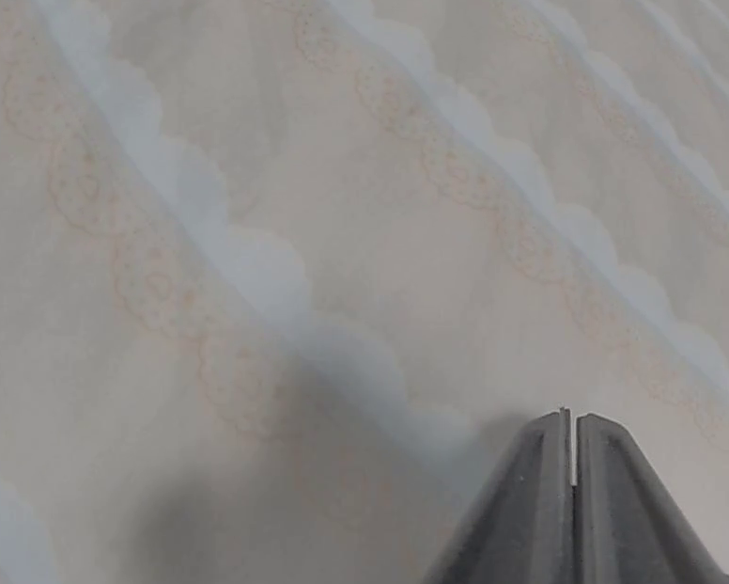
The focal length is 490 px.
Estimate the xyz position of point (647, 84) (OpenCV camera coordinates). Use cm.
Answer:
(12.1, -9.1, 17.6)

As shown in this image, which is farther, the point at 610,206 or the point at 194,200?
the point at 610,206

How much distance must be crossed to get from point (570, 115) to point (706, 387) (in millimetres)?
109

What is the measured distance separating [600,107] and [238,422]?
0.159 m

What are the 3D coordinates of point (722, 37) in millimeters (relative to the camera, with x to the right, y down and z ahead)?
(211, -154, 213)

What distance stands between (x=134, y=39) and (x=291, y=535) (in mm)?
128

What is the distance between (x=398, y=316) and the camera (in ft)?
0.404

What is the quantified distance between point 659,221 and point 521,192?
59mm

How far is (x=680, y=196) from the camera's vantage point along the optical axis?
0.524ft

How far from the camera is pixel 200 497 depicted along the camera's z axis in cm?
10.3

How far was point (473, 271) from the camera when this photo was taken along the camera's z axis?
0.430 feet

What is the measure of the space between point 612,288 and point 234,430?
11.1 centimetres

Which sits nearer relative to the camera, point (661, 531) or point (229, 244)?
point (661, 531)

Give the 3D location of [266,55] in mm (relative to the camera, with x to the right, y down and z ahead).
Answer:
(-32, -65, 137)

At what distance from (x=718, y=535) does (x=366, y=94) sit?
172 mm

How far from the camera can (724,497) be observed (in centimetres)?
12.4

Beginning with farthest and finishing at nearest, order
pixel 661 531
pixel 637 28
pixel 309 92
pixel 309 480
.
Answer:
1. pixel 637 28
2. pixel 309 92
3. pixel 309 480
4. pixel 661 531

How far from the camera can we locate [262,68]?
135 millimetres

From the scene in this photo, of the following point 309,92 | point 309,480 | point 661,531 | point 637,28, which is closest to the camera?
point 661,531

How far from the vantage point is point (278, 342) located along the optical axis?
0.116m

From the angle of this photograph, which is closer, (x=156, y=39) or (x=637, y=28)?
(x=156, y=39)

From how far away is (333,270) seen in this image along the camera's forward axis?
4.86 inches

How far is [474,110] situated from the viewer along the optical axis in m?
0.147
